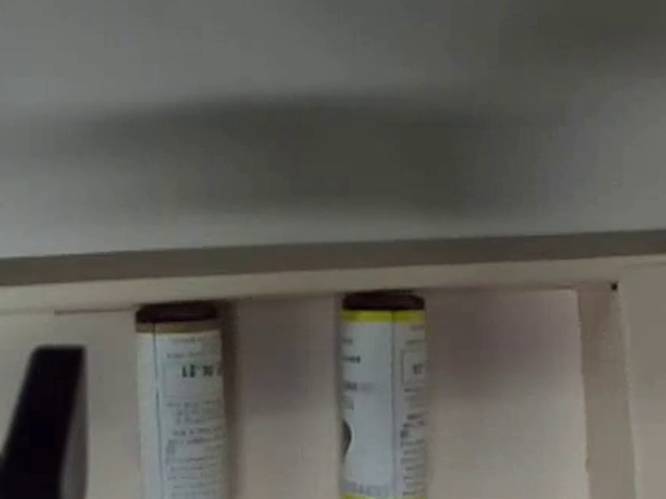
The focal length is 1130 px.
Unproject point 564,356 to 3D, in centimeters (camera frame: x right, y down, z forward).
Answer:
(7.1, 3.3, 36.3)

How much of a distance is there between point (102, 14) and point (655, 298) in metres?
0.18

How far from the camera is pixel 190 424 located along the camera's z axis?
306 millimetres

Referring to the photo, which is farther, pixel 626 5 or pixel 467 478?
pixel 626 5

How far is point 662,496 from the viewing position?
347mm

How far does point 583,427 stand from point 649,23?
0.13 metres

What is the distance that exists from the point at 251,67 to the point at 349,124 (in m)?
0.04

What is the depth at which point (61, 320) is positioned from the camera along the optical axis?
1.037ft

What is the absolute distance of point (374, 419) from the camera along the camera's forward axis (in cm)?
32.4

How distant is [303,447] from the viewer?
33.5cm

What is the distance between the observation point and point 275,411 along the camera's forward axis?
33.3 cm

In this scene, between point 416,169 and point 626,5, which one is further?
point 626,5

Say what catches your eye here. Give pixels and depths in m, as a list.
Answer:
- brown-banded bottle [181, 417]: 0.305 m
- yellow-banded bottle [383, 402]: 0.324 m

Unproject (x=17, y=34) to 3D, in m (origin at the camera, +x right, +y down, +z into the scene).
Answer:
(-0.091, -0.062, 0.320)

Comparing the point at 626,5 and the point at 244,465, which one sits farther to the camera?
the point at 626,5

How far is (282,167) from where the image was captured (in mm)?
343

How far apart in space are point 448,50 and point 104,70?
0.355 ft

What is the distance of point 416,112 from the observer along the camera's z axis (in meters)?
0.36
